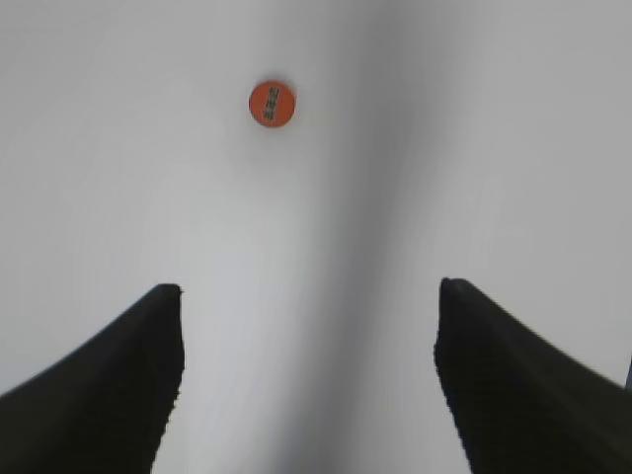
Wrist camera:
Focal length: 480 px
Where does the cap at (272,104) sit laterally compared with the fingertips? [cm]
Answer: 2.2 cm left.
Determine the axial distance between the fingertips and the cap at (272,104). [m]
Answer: 0.204 m.
